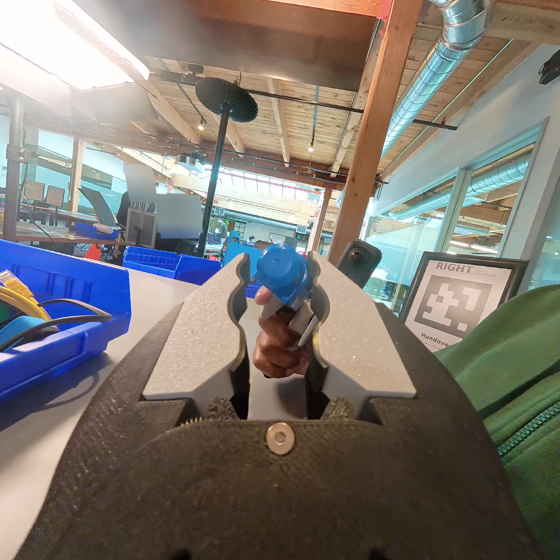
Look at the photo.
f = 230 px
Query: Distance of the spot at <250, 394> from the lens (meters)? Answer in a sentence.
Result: The depth is 0.3 m.
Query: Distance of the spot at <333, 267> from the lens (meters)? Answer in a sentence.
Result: The depth is 0.1 m.
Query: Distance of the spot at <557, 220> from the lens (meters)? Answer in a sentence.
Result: The depth is 1.6 m.
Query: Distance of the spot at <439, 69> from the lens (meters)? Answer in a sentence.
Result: The depth is 1.8 m.
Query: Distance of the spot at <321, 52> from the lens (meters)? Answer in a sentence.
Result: The depth is 1.9 m.
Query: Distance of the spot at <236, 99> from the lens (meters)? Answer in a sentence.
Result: The depth is 1.5 m.
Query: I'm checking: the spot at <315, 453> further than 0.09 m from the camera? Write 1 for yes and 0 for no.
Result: 0
